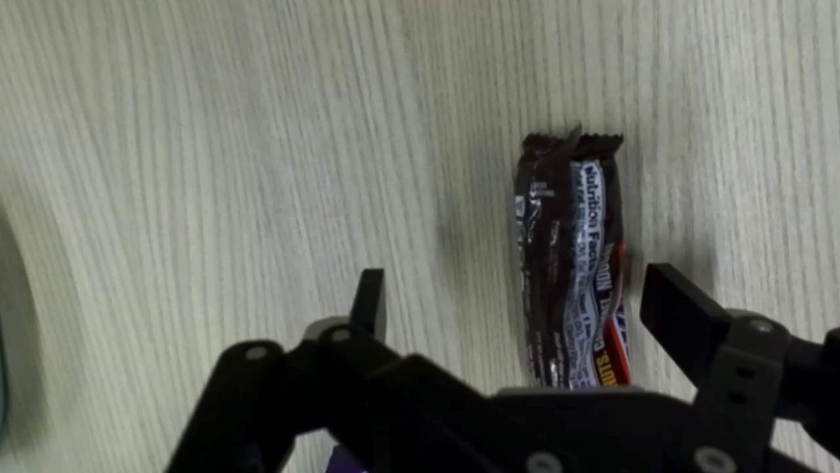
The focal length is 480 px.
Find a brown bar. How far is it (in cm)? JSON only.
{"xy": [569, 263], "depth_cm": 15.2}
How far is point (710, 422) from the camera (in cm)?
7.6
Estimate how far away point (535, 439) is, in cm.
7.4
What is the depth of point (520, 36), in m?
0.170
